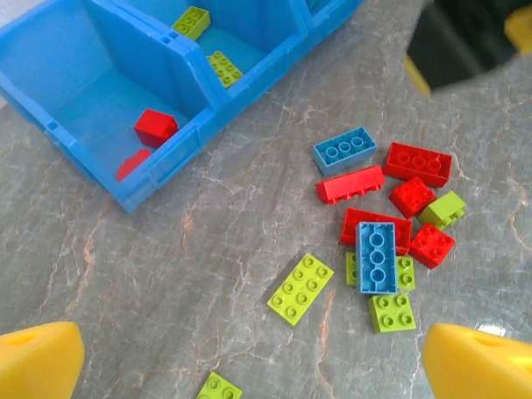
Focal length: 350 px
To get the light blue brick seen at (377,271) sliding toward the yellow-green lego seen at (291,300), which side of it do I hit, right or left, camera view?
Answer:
Right
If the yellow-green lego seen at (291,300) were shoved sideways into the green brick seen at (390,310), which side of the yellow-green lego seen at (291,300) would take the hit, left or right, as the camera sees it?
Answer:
Right
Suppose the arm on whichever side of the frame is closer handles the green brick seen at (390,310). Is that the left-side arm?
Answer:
No
